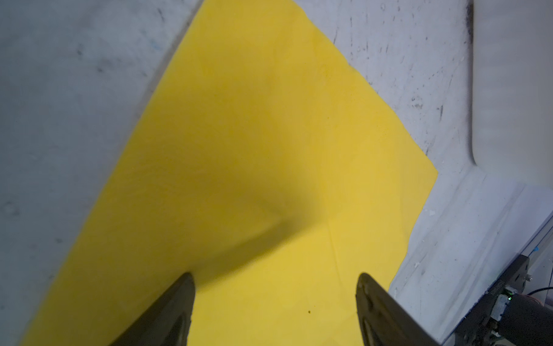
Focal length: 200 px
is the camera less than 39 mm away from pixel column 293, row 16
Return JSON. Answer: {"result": false}
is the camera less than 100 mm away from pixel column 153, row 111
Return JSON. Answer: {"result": true}
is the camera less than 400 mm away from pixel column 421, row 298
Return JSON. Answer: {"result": true}
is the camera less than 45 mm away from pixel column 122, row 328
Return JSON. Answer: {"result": false}
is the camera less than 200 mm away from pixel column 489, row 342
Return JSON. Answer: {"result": false}
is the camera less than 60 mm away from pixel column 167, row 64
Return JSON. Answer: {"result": false}
